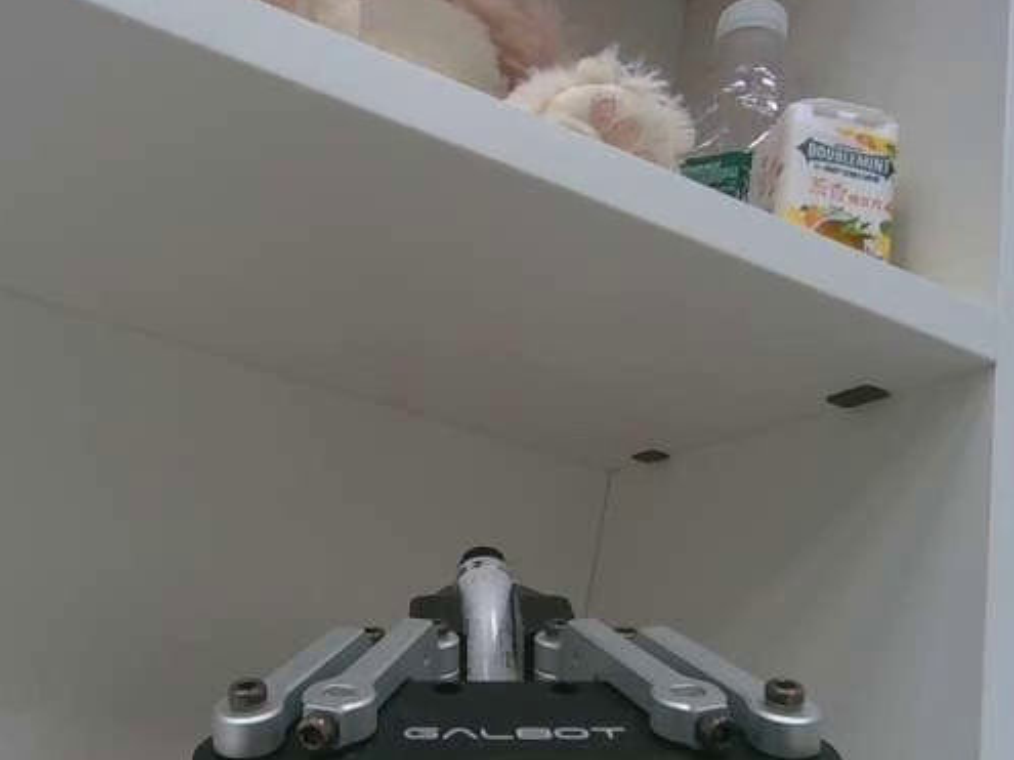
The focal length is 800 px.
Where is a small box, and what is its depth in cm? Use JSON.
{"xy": [822, 166], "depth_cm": 27.9}
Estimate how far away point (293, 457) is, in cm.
40.8
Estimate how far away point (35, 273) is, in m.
0.346
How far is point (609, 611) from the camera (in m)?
0.418
